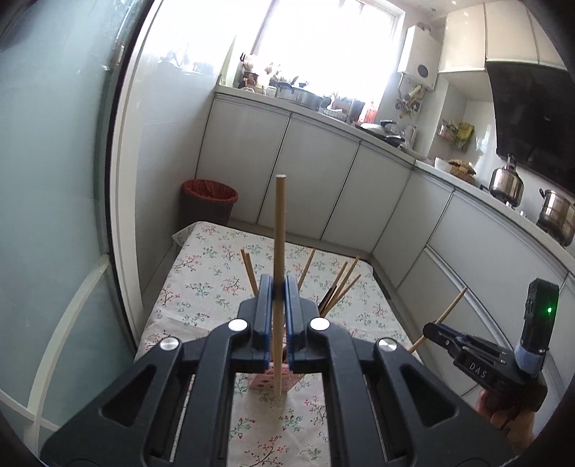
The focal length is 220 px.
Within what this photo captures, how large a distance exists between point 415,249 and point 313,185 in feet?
2.168

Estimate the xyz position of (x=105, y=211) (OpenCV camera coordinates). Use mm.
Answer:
(-219, -19, 219)

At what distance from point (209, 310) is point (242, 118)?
3.012 feet

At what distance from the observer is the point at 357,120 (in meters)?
1.503

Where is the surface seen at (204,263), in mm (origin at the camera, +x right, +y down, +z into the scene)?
(-173, 89, 503)

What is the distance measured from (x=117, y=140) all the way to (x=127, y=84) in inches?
2.65

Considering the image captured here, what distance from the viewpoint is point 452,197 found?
81.8cm

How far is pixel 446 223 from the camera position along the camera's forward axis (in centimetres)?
83.4

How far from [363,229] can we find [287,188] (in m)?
0.562

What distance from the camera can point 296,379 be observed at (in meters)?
0.266

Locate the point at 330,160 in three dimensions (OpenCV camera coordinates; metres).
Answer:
(0.282, -0.349, 1.115)

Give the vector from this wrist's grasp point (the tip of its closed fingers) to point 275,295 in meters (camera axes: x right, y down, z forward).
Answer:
(-0.001, 0.003, -0.015)

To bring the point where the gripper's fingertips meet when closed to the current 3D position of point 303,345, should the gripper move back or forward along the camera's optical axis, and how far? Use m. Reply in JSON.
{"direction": "back", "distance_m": 0.060}

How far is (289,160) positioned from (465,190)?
0.903 metres

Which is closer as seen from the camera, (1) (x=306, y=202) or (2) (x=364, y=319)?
(2) (x=364, y=319)

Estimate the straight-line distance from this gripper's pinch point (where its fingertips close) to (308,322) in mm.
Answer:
54

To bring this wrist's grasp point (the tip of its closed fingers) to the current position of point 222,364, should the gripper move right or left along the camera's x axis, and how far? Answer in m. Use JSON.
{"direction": "left", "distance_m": 0.017}

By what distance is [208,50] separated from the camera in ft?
1.974

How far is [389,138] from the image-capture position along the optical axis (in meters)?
1.099

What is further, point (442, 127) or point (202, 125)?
point (442, 127)

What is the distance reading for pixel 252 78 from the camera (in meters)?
1.326

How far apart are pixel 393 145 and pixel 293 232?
82.1cm

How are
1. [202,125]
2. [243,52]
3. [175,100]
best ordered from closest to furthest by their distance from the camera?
1. [175,100]
2. [202,125]
3. [243,52]

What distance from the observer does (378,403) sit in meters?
0.050

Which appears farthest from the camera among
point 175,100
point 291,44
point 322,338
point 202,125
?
point 291,44

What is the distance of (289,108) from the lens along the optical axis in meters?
0.976

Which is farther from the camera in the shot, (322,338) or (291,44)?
(291,44)
